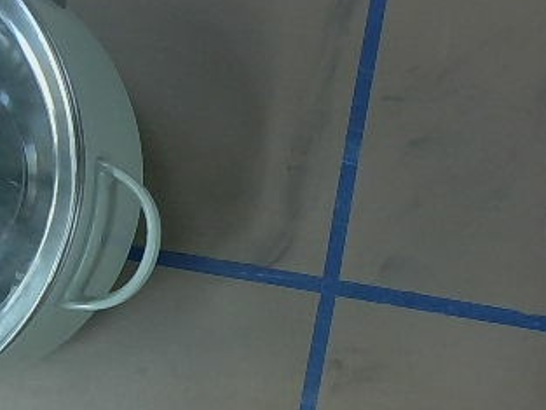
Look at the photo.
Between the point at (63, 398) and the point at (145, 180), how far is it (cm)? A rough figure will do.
15 centimetres
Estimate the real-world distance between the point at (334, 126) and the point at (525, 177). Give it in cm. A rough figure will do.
12 centimetres
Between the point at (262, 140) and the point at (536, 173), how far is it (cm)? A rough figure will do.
17 centimetres
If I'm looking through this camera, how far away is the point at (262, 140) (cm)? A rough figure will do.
50 centimetres
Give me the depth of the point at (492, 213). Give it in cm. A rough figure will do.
49 centimetres
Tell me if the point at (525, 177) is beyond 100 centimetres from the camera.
No
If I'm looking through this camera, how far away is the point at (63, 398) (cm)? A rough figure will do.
50 centimetres
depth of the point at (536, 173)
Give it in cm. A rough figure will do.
49 centimetres
